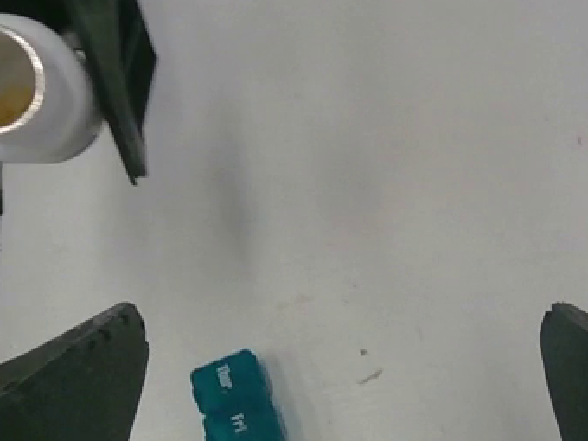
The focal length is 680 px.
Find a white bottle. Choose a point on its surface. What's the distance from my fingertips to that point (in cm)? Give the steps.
Where the fingertips would meet: at (345, 321), depth ≈ 14.9 cm
White bottle: at (6, 85), depth ≈ 22.0 cm
Ahead = object depth − fingertip depth = 22.0 − 14.9 = 7.1 cm
Right of the fingertips ≈ -11.2 cm
Down from the fingertips ≈ -6.9 cm
Straight-line distance = √(ahead² + right² + down²) = √(7.1² + (-11.2)² + (-6.9)²) = 14.9 cm
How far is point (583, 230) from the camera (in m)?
0.435
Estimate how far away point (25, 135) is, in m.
0.216
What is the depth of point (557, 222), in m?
0.439
